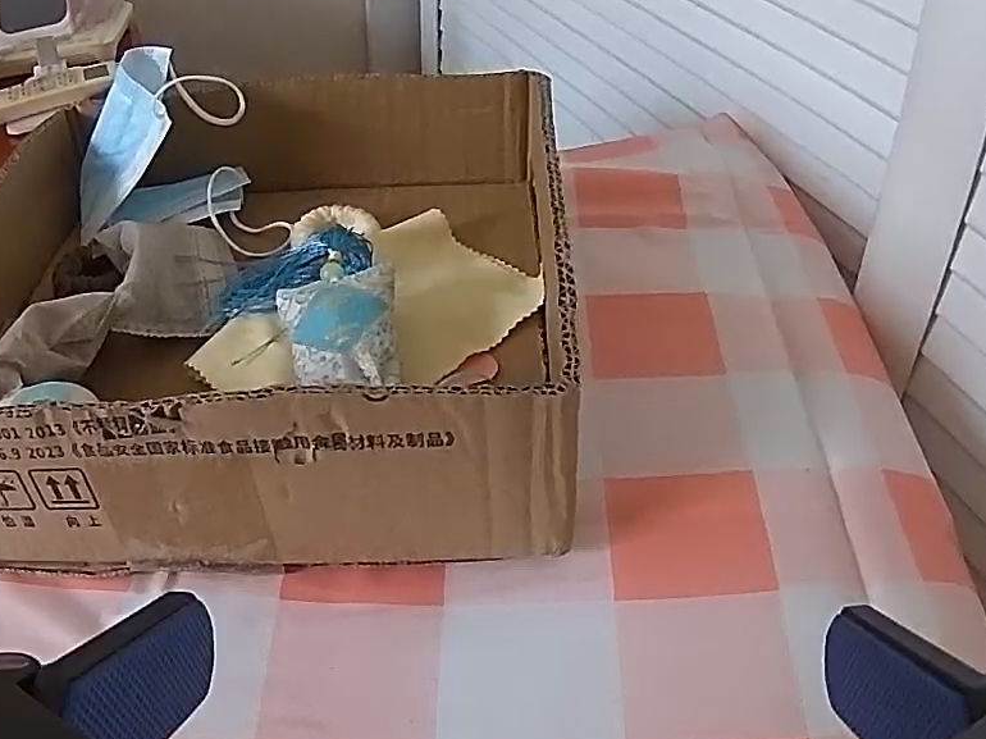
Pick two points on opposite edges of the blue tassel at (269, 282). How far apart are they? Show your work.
Actual size ≈ 6.6 cm
Edges: (218, 306), (365, 238)
Size in the image = sqrt((365 - 218)^2 + (306 - 238)^2) = 162 px
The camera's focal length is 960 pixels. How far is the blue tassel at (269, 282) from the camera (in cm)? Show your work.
Depth = focal length * actual size / size in the image = 960 * 6.6 / 162 = 39.1 cm
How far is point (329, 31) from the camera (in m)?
1.036
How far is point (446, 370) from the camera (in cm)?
35.3
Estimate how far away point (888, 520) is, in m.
0.324
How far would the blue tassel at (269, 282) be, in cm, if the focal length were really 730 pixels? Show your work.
Depth = focal length * actual size / size in the image = 730 * 6.6 / 162 = 29.7 cm
